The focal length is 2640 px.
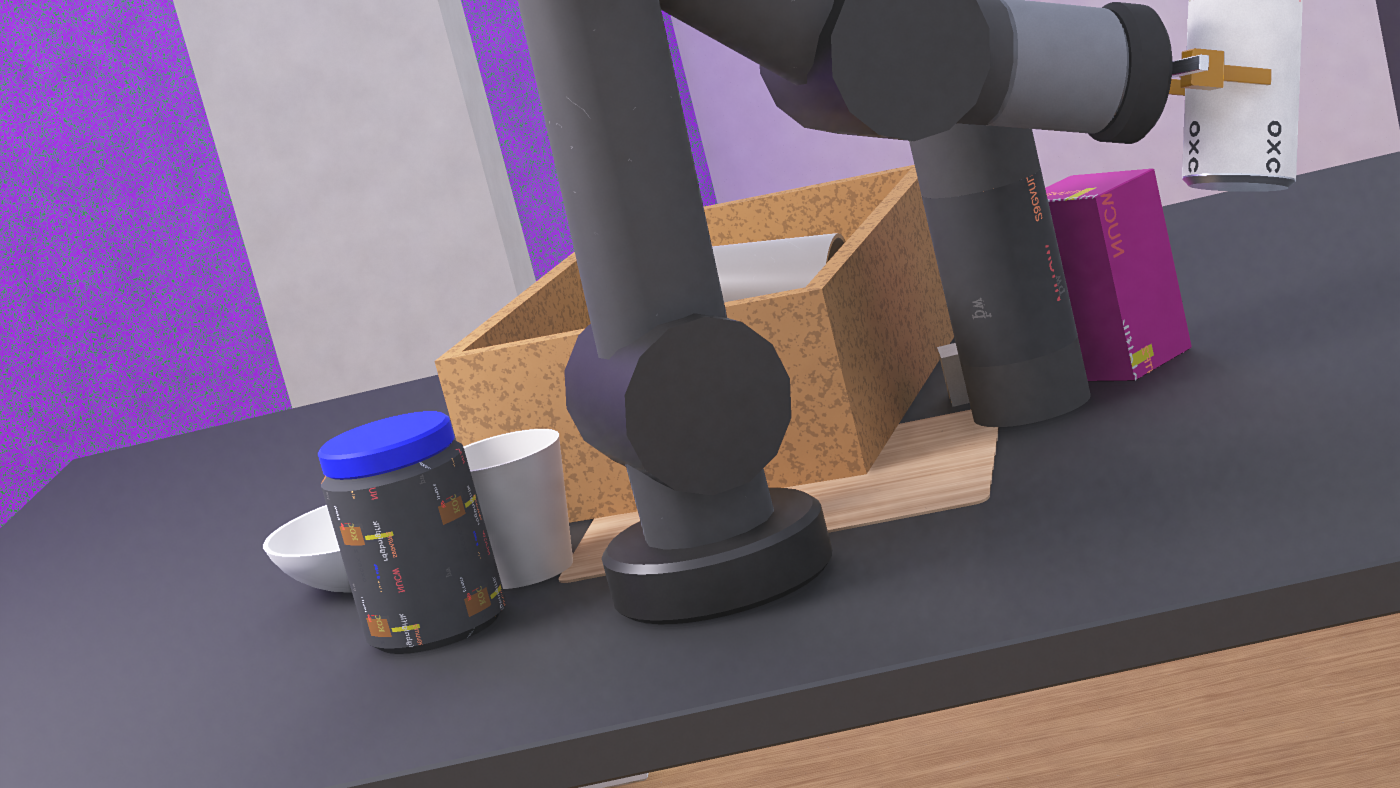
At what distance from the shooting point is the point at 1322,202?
2.057 metres

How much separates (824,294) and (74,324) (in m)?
2.715

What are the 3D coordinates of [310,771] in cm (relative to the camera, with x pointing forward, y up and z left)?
(135.2, -19.4, 20.0)

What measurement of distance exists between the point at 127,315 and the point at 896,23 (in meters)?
2.937

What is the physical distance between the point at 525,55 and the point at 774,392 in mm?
3525

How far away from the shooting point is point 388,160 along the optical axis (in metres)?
3.274

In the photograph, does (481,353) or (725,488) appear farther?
(481,353)

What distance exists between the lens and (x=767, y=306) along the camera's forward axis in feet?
5.285

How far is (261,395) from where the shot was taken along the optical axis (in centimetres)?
437.8

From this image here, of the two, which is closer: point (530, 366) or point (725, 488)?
point (725, 488)

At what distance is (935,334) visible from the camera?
6.119 feet

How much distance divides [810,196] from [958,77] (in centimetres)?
52.8

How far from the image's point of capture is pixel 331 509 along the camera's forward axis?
1.500m

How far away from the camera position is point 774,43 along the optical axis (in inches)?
56.27

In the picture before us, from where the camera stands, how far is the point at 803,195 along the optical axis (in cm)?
196.8

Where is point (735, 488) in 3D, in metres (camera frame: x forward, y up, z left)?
(1.438, -0.052, -0.019)

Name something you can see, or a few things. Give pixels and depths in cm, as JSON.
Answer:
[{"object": "jar", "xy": [411, 533], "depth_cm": 148.2}, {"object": "box", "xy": [1119, 272], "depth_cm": 167.5}]
